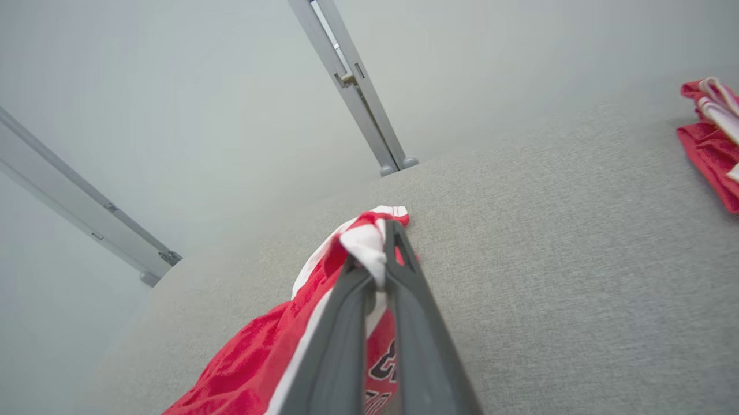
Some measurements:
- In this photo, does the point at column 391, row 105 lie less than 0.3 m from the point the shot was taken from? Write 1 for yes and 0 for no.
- 0
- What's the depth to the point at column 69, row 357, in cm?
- 82.1 cm
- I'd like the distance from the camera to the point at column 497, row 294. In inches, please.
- 9.0 in
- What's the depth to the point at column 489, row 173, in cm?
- 34.6 cm
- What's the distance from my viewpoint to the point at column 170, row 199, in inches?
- 38.6 in
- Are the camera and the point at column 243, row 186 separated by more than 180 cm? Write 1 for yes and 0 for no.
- 0
